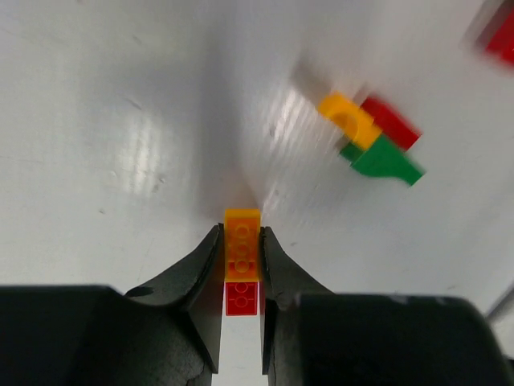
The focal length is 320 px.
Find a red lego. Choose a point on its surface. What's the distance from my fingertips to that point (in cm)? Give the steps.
Where the fingertips would meet: pixel (243, 232), depth ≈ 14.9 cm
Red lego: pixel (395, 126), depth ≈ 13.4 cm
Ahead = object depth - fingertip depth = 13.4 - 14.9 = -1.5 cm
Right of the fingertips ≈ 6.6 cm
Down from the fingertips ≈ -4.7 cm
Distance = √(ahead² + right² + down²) = √((-1.5)² + 6.6² + (-4.7)²) = 8.2 cm
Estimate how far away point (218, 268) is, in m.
0.09
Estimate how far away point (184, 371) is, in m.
0.05
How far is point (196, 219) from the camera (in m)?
0.16
